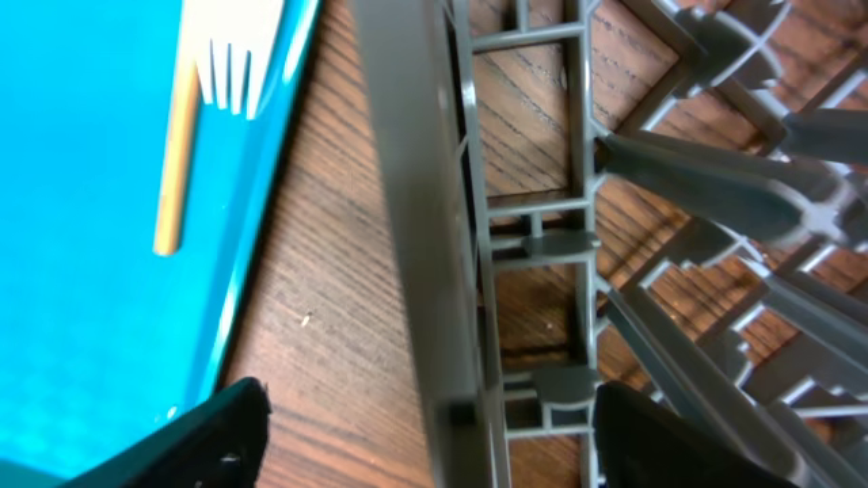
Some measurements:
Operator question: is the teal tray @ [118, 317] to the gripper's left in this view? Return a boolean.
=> True
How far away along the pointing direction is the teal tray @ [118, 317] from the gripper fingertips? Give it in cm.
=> 8.2 centimeters.
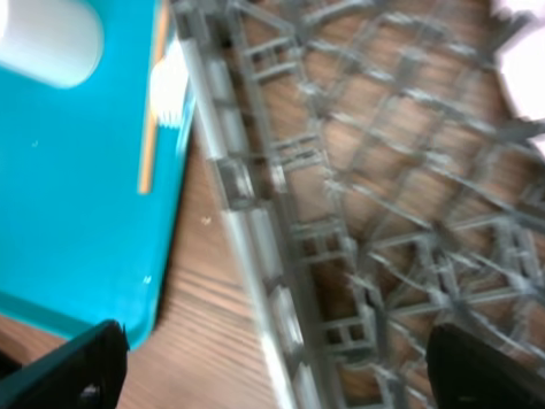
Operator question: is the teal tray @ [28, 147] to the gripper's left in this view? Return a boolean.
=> True
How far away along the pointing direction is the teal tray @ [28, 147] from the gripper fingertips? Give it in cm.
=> 27.4 centimeters.
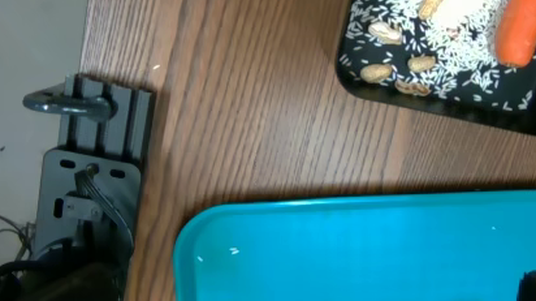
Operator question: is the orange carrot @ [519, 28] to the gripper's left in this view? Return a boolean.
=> False
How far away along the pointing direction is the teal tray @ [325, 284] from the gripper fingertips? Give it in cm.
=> 20.9 centimeters.
